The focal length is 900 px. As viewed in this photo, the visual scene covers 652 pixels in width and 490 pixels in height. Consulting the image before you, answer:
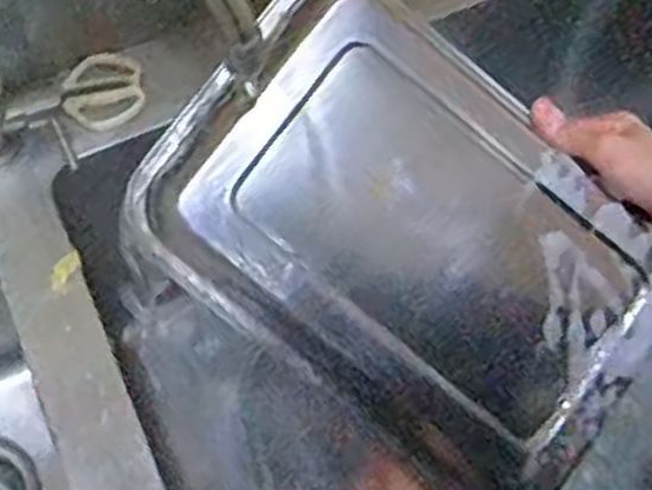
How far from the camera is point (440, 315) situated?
1.642ft

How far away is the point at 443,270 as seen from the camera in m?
0.501

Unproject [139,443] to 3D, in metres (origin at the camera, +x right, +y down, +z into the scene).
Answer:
(-0.109, 0.114, 0.527)

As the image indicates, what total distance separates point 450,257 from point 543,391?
0.281ft

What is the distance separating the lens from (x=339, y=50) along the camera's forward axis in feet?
1.593

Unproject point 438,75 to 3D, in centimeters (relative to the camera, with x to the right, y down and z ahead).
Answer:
(6.2, -9.5, 50.3)

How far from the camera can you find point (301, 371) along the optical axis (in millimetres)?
532

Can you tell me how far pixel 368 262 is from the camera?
49.5 cm

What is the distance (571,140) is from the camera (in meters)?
0.526

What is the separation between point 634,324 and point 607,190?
0.075 m

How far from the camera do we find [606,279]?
51.7cm

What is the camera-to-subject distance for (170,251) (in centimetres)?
51.2

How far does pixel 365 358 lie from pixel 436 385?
4.0cm

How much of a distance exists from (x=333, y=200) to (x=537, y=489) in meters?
0.187

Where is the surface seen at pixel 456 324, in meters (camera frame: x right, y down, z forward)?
(0.068, 0.041, 0.502)

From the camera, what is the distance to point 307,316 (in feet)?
1.620

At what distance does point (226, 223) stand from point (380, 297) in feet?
0.303

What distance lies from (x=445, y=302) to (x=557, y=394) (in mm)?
76
